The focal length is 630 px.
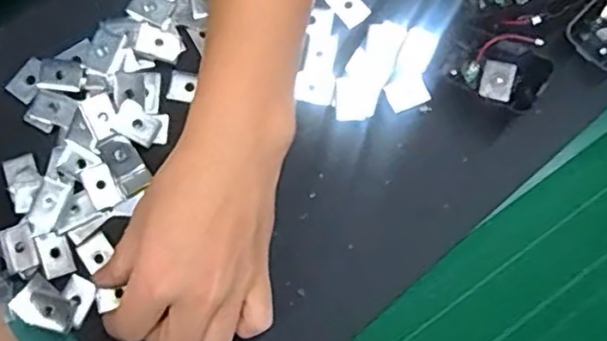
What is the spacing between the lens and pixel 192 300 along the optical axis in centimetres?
32.7

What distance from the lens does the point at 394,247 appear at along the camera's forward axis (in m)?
0.41

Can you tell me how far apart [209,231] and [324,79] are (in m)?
0.15

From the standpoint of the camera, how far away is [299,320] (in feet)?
1.31

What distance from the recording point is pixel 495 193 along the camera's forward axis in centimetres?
42.2

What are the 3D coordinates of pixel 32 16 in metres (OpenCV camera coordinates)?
(-0.184, -0.104, 0.411)

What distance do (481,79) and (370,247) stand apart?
133 millimetres

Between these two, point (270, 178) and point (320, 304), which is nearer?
point (270, 178)

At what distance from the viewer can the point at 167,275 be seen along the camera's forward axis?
320 mm

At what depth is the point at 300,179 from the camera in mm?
415

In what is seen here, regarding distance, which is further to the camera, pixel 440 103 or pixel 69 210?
pixel 440 103

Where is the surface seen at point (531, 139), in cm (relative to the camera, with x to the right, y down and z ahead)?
(15.3, -2.1, 43.4)

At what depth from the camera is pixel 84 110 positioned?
392 millimetres

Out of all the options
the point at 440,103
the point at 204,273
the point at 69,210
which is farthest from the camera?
the point at 440,103

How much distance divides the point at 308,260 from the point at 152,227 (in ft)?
0.38

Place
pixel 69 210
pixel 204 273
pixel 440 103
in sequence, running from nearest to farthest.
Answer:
1. pixel 204 273
2. pixel 69 210
3. pixel 440 103

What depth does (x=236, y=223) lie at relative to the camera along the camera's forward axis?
13.07 inches

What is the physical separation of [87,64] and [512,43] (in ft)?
0.90

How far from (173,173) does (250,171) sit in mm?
41

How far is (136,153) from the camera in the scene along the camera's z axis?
39.2 centimetres

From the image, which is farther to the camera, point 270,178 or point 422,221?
point 422,221

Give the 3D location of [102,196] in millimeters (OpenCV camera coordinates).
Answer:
(-126, 16, 389)

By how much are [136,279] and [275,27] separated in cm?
15.2
